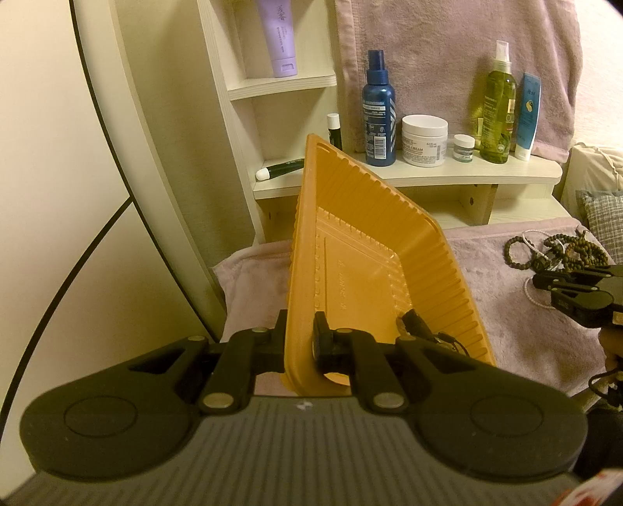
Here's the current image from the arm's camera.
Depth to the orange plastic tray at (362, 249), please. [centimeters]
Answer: 31.9 cm
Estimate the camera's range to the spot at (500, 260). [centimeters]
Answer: 32.7 cm
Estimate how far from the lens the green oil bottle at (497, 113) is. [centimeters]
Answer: 29.6 cm
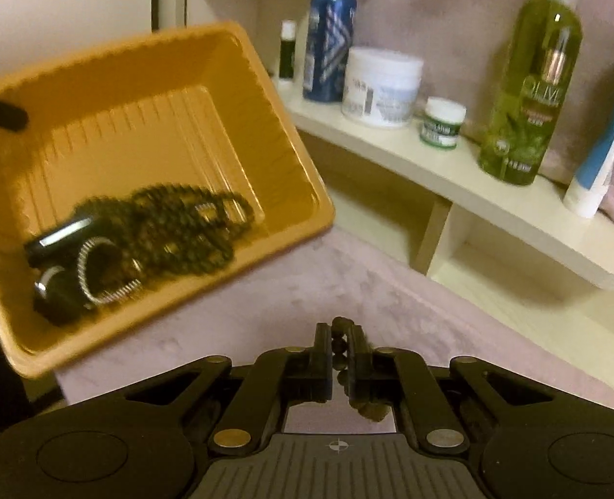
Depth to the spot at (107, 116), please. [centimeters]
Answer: 27.4 cm
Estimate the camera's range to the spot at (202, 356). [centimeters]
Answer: 20.9 cm
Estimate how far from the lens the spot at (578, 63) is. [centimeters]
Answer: 17.7 cm
